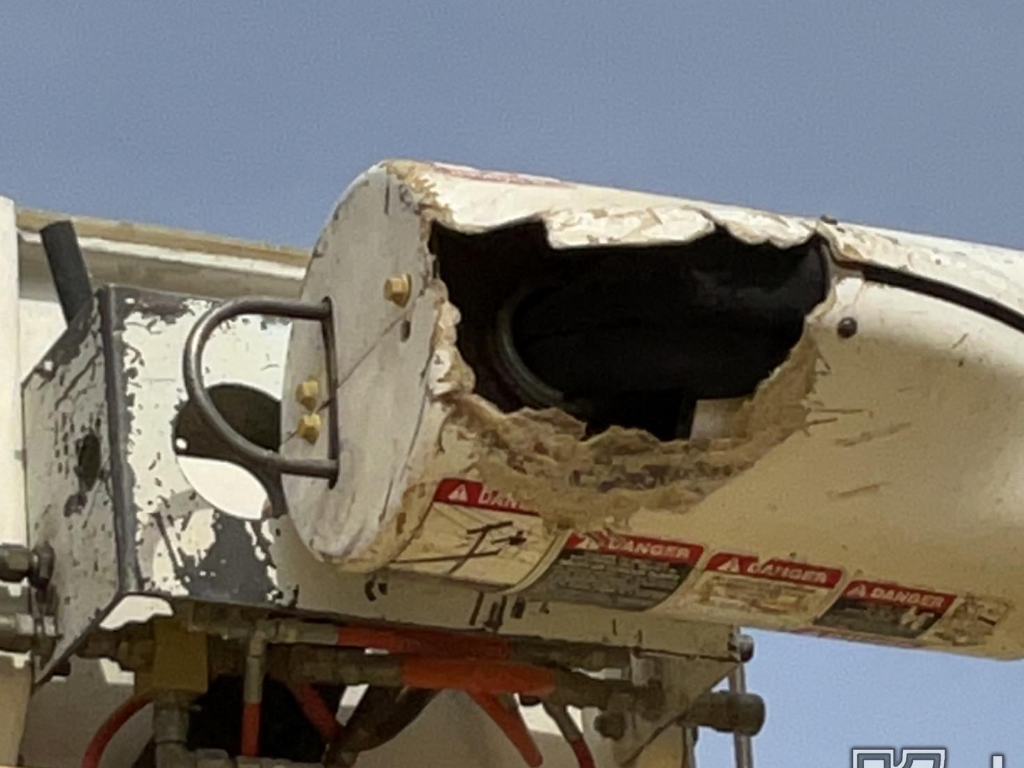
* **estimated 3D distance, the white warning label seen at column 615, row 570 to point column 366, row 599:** 25 cm
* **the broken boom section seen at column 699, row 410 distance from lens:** 274 cm
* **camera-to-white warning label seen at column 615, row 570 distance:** 282 cm
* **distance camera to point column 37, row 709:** 315 cm
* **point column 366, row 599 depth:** 298 cm
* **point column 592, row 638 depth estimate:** 305 cm
